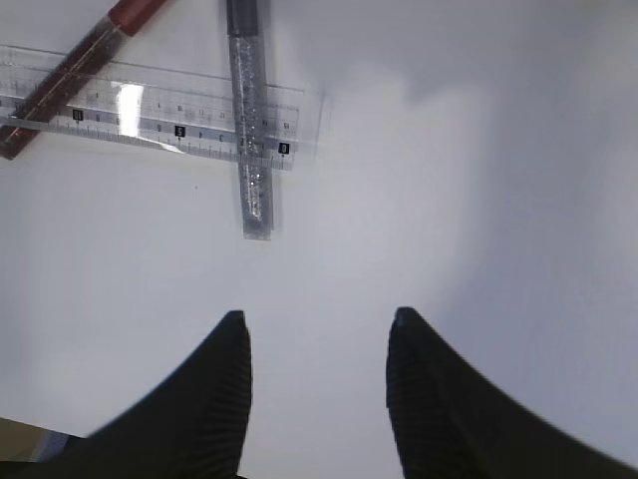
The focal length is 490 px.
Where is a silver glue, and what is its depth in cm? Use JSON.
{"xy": [247, 120], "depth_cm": 22.7}
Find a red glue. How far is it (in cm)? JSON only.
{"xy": [70, 75], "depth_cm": 23.1}
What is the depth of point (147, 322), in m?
0.288
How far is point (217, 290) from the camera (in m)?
0.274
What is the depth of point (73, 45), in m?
0.236
